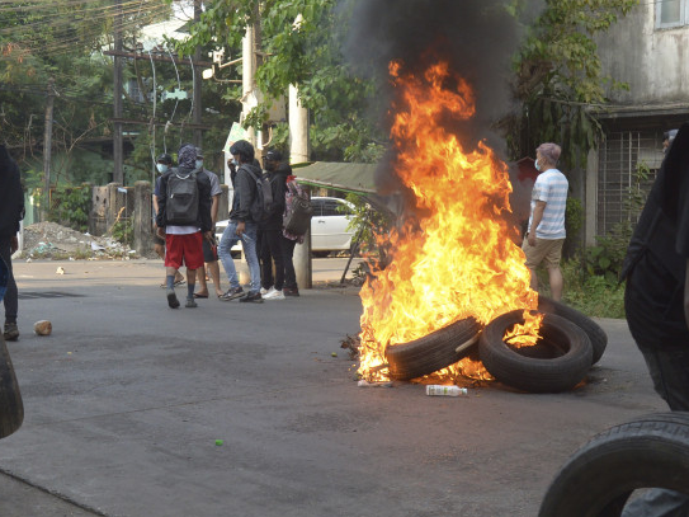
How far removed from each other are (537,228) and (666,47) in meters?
6.37

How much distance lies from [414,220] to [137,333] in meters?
3.24

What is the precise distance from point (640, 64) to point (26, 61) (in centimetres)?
2464

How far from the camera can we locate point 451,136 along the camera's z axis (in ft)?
28.1

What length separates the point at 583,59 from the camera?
1415 centimetres

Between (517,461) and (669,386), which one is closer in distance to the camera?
(669,386)

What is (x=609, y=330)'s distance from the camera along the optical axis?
10630 millimetres

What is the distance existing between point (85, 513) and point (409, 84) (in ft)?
18.2

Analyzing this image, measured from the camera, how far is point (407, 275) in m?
7.99

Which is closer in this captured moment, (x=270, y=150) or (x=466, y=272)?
(x=466, y=272)

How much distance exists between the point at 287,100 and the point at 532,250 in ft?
24.4

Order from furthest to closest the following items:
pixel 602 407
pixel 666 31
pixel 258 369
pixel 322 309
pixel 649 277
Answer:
1. pixel 666 31
2. pixel 322 309
3. pixel 258 369
4. pixel 602 407
5. pixel 649 277

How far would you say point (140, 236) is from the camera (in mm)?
28282

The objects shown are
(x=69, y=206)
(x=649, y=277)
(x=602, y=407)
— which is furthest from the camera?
(x=69, y=206)

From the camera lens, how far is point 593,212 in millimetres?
16561

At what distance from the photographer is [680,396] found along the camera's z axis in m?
2.86

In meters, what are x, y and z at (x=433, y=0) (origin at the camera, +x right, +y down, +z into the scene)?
(0.78, -2.25, 9.28)

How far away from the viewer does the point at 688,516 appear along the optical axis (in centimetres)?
268

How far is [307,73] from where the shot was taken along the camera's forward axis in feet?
46.3

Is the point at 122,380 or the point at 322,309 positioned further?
the point at 322,309

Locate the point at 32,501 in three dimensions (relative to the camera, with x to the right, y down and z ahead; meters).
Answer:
(-1.30, 1.01, 4.50)

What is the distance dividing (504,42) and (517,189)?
137 inches

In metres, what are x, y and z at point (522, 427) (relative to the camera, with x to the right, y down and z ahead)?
(0.99, 0.94, 5.91)
